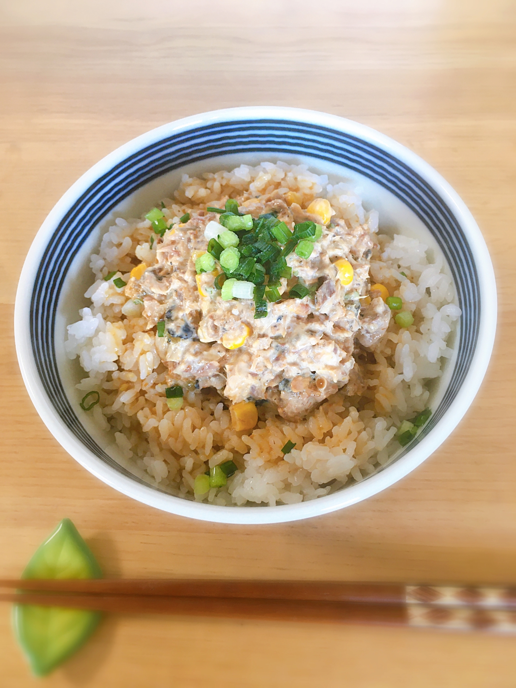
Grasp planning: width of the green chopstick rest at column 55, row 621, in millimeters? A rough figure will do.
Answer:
Around 27 mm
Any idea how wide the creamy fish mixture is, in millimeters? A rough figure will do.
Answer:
Around 96 mm
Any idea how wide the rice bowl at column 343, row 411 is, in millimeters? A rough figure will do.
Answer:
Around 164 mm
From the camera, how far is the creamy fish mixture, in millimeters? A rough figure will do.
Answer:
Around 218 mm
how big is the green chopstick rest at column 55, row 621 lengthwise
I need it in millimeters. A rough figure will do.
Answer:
Around 49 mm
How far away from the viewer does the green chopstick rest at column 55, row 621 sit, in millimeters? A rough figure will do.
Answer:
Around 189 mm
